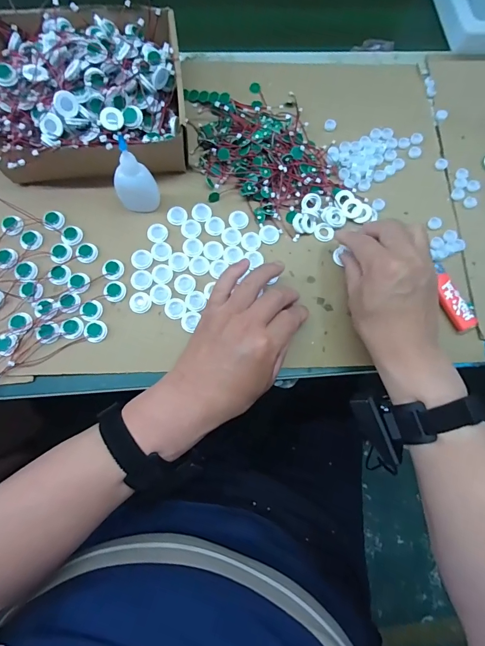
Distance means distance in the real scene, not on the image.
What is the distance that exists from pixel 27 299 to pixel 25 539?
0.218m

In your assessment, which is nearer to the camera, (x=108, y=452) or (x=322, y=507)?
(x=108, y=452)

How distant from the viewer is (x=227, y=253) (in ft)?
1.335

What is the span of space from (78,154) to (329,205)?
0.309 metres

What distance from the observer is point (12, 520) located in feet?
0.909

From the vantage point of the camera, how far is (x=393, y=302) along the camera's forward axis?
1.076 feet

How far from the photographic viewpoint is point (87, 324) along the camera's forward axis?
0.370 metres

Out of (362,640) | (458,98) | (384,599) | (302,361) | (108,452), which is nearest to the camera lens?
(108,452)

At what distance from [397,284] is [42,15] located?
0.495 meters

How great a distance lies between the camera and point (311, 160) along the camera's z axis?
1.417ft

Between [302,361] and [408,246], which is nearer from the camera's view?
[408,246]

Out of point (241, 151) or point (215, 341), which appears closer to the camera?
point (215, 341)

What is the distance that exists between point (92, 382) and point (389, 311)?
0.302 metres

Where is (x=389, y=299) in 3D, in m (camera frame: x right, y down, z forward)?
(0.133, -0.022, 0.329)

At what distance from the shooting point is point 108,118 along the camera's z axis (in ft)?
1.158

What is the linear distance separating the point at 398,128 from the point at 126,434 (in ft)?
1.621

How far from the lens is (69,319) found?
36.6 cm

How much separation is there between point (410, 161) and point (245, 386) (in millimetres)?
363

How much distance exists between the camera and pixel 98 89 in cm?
34.8

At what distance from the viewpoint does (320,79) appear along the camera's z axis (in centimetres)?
48.0

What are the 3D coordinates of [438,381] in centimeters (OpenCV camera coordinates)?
(17.3, 5.1, 32.5)

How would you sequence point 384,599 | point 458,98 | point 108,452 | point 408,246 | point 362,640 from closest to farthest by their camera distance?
point 108,452 < point 408,246 < point 362,640 < point 458,98 < point 384,599

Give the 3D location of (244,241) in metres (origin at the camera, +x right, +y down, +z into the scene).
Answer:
(0.002, -0.095, 0.411)
